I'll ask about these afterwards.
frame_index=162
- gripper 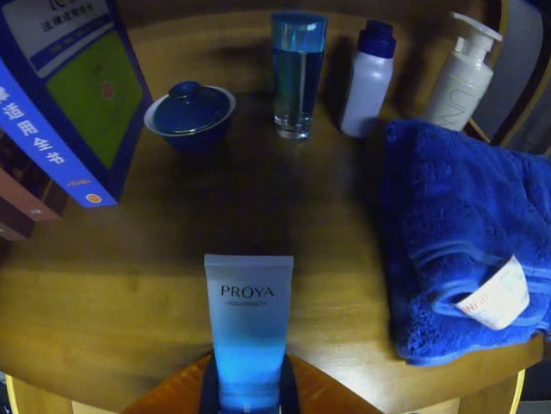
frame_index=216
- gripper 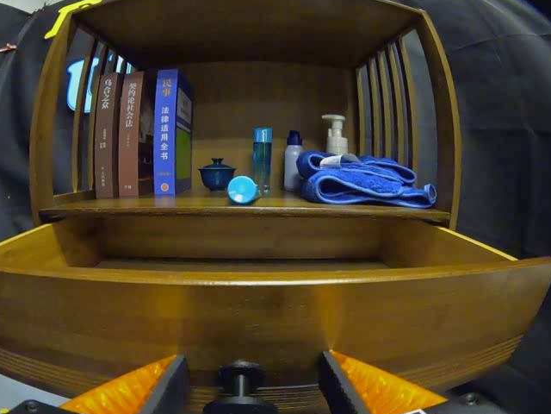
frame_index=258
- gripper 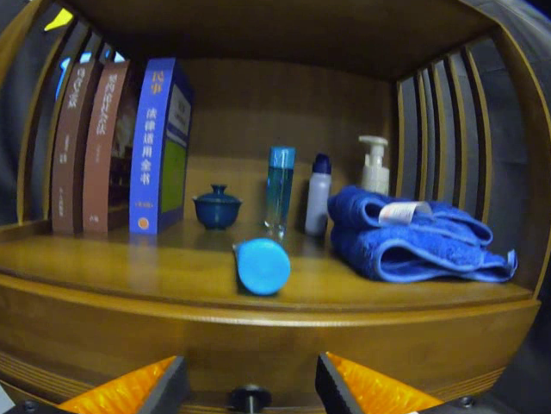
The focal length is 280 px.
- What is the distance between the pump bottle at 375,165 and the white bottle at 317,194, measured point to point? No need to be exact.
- 0.11 m.
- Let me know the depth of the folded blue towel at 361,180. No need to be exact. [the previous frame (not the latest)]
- 0.34 m.
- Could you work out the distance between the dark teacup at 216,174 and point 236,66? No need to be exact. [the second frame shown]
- 0.34 m.
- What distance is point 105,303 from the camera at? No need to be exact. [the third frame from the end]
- 0.17 m.
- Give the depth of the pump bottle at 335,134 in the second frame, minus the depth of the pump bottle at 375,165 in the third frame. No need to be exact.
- 0.13 m.
